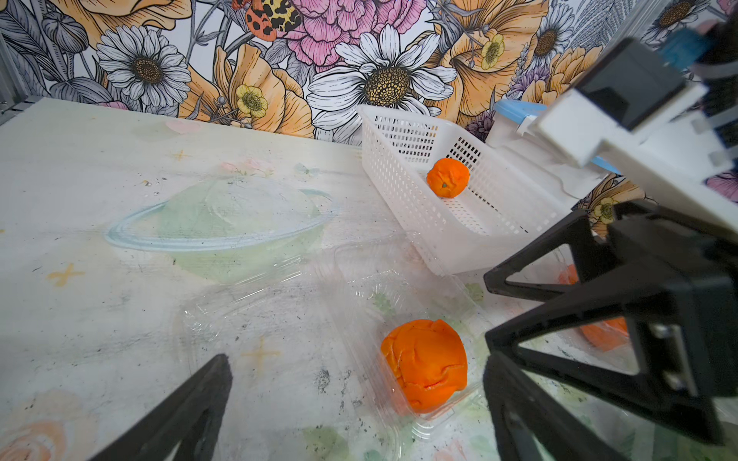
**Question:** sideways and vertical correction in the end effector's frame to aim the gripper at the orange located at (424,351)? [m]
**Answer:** right by 0.050 m, down by 0.090 m

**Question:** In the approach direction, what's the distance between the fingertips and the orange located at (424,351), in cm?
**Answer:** 7.8 cm

